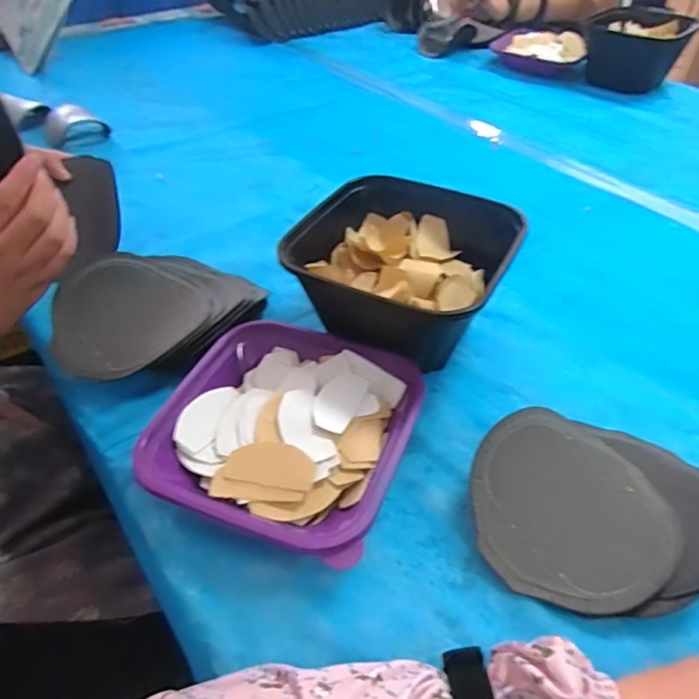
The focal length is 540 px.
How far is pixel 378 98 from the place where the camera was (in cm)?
98.0

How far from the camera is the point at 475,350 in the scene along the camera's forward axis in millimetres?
513

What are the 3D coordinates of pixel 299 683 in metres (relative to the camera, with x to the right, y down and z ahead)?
(-0.025, 0.166, 0.265)

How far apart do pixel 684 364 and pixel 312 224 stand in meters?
0.37

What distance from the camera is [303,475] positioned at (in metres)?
0.38

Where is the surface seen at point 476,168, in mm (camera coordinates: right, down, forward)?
(182, -258, 776)

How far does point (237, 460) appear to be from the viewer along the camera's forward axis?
0.39 meters

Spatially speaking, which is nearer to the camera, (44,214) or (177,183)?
(44,214)

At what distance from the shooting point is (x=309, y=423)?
410 mm

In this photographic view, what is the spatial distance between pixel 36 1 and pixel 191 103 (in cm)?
45.8

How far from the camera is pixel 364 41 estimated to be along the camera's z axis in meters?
1.25

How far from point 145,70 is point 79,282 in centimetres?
84.1

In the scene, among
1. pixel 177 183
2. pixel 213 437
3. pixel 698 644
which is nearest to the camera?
pixel 698 644

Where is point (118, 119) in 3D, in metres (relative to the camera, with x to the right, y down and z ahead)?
(-0.399, -0.397, 0.949)

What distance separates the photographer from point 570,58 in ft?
3.54

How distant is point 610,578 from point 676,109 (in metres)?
0.93

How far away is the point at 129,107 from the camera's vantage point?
3.315 feet

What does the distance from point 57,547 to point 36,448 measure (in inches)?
5.19

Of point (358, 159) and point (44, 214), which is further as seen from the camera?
point (358, 159)

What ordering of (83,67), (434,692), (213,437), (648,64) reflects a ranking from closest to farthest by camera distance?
(434,692) < (213,437) < (648,64) < (83,67)

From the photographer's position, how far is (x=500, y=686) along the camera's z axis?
0.837ft

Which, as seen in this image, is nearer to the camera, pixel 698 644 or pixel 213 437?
pixel 698 644

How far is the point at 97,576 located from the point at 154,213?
0.43 m
